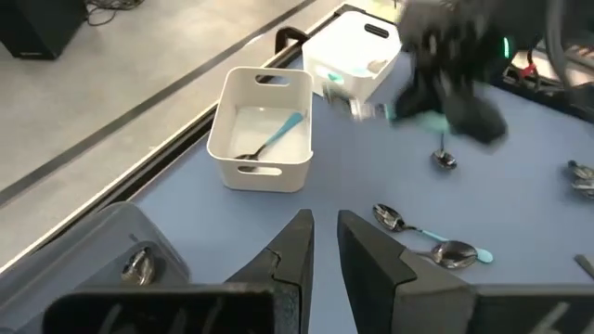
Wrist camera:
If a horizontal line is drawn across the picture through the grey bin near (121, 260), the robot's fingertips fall above it.
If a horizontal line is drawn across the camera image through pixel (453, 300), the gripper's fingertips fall above it.
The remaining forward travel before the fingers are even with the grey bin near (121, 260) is 21.8 cm.
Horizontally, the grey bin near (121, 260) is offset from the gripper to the left.
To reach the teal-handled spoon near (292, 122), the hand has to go left.
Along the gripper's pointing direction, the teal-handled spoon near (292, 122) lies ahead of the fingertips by 42.9 cm.
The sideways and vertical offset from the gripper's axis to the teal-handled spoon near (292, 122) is 2.4 cm to the left and 4.6 cm down.
